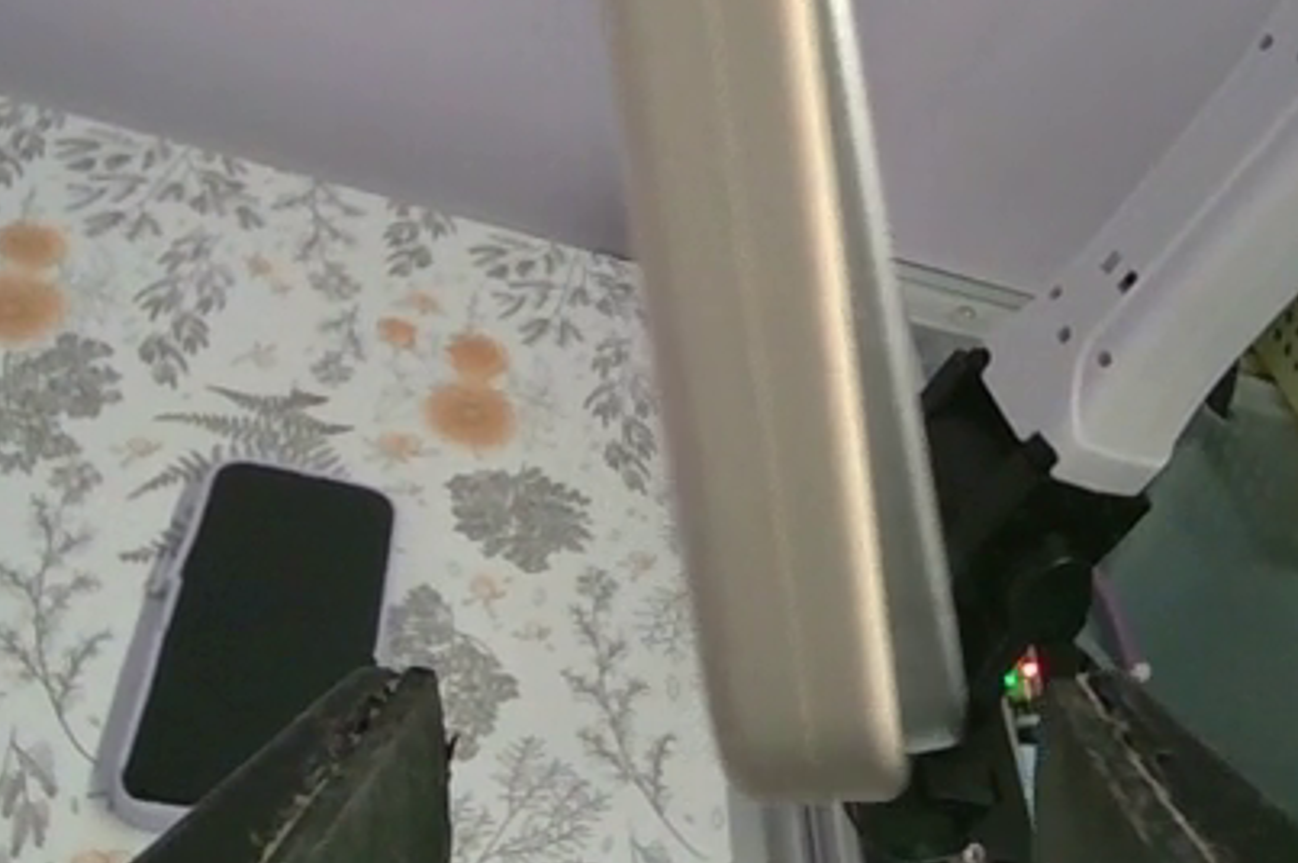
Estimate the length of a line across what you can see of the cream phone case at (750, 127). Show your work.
Actual size ≈ 1.4 cm
Opposite edges: (627, 148), (869, 107)
Apparent size = √((869 - 627)² + (148 - 107)²) = 245 px
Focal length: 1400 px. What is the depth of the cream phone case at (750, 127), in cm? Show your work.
Distance = focal length · actual size / apparent size = 1400 · 1.4 / 245 = 8.0 cm
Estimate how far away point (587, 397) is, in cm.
66.0
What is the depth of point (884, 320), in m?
0.084
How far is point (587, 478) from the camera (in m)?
0.618
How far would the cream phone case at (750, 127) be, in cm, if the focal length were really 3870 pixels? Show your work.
Distance = focal length · actual size / apparent size = 3870 · 1.4 / 245 = 22.1 cm
